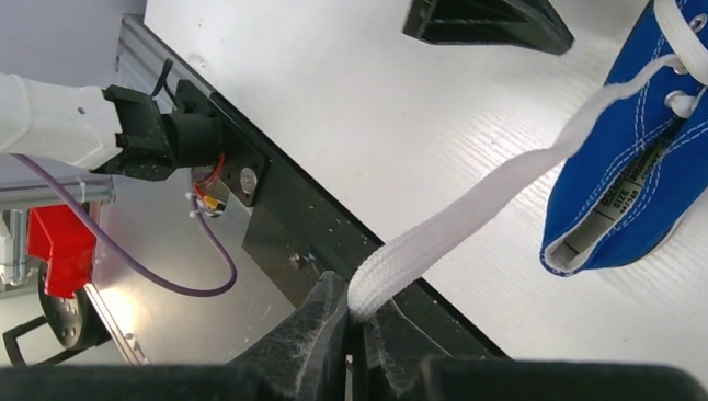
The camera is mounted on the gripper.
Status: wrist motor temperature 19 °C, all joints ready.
I want to know how far the surface at (209, 161) is from the camera.
0.553 m
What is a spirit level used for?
A spirit level is used to check whether a surface is perfectly horizontal or vertical.
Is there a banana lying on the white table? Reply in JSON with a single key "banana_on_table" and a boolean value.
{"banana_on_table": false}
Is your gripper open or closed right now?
Closed, pinching something
What's the z-distance of the black base rail @ (293, 230) from the camera?
0.499 m
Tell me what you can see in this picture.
My dark gripper is holding a white shoelace that runs to a blue shoe on a white table, with a black rail, part of a white robot arm and some cables off to the left.
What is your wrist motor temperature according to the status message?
The wrist motor temperature is 19 °C.
